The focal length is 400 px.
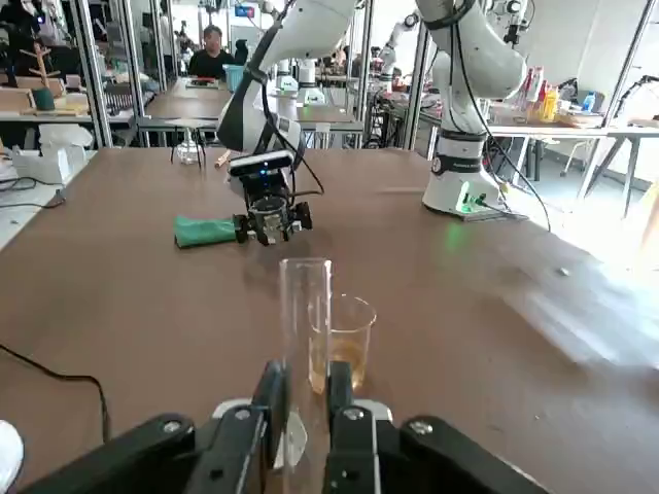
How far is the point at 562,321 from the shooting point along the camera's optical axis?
2.105ft

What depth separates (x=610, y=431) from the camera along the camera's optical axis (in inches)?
17.86

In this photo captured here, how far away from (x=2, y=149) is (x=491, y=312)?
1543 mm

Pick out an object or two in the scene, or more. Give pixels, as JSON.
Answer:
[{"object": "glass tube", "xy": [306, 308]}]

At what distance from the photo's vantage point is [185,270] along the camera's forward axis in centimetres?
71.0

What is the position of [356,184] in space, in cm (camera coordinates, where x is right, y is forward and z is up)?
(7.7, 121.7, 20.7)

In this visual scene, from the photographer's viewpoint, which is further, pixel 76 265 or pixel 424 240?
pixel 424 240

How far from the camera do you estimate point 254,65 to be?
76.6 centimetres

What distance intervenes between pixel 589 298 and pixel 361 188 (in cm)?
66.5

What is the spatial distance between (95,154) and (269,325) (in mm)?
1104

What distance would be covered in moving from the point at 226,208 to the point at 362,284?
0.45 meters

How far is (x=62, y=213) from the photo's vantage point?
893 millimetres

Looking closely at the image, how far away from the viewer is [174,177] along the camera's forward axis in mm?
1169

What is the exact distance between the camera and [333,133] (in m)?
2.29

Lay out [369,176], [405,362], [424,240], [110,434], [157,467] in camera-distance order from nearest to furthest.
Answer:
[157,467] → [110,434] → [405,362] → [424,240] → [369,176]

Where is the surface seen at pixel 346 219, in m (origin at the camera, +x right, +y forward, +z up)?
(0.037, 0.966, 0.079)

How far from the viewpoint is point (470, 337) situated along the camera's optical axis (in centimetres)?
59.1

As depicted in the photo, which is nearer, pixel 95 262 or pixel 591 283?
pixel 95 262
